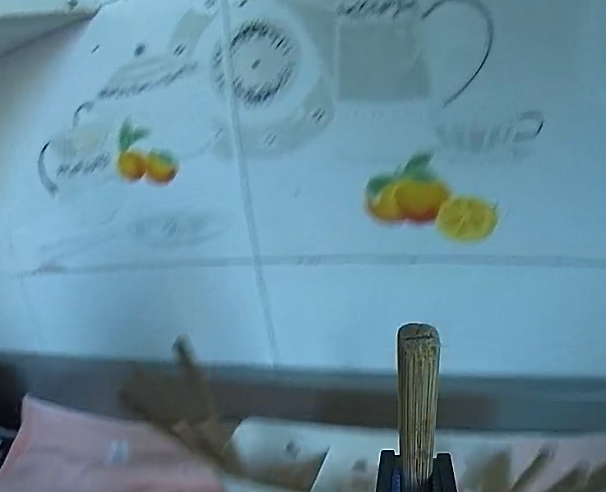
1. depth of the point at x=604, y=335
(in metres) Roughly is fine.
0.36
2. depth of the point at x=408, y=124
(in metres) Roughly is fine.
0.36
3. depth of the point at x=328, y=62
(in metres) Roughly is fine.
0.36
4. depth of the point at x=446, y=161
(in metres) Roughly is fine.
0.36
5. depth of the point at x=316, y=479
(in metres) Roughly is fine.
0.32
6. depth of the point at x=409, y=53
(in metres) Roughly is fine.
0.34
